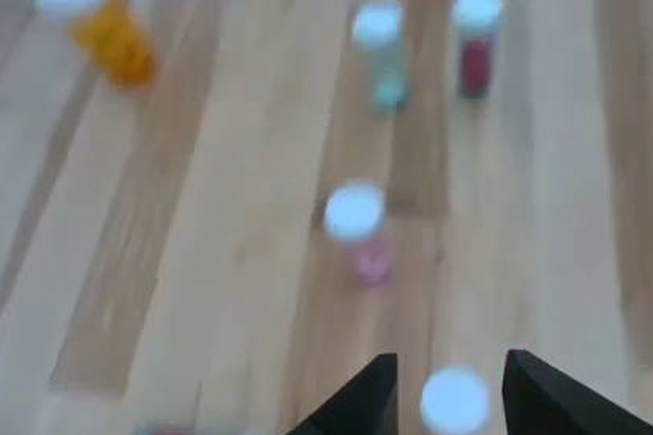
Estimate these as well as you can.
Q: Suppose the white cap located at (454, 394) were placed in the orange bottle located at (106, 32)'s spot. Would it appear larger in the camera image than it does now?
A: no
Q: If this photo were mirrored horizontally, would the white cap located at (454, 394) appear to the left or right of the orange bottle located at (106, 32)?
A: left
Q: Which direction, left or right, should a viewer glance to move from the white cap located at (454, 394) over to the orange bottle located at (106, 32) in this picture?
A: left
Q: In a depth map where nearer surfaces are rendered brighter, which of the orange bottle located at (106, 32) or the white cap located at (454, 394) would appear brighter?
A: the white cap
